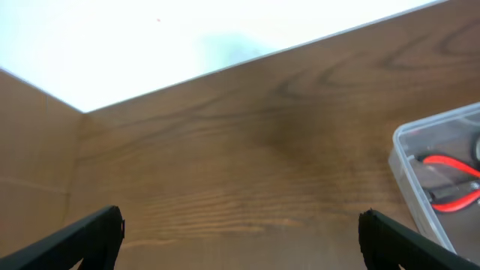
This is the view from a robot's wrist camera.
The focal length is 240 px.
How much more forward travel do the fingers need to be level with the red-handled pliers?
20.2 cm
Distance from the jaw tips to the container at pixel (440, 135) along the approach axis?
24.9 cm
to reach the red-handled pliers do the jaws go right? (Y/N)
Y
Tell me whether the container is left or right of the end effector.
Right
